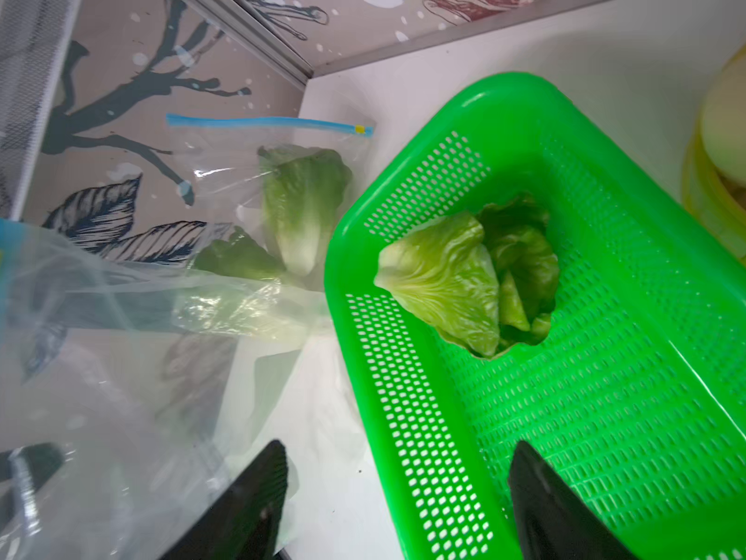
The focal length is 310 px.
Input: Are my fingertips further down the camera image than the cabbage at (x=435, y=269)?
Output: yes
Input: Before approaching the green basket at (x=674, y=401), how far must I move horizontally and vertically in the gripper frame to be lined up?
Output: 20.5 centimetres to the right, 9.2 centimetres down
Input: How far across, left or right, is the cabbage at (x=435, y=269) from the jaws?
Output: 3.0 centimetres to the right
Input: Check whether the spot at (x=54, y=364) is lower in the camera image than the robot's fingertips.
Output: no
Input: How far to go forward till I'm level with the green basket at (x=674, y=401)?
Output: 10.8 centimetres
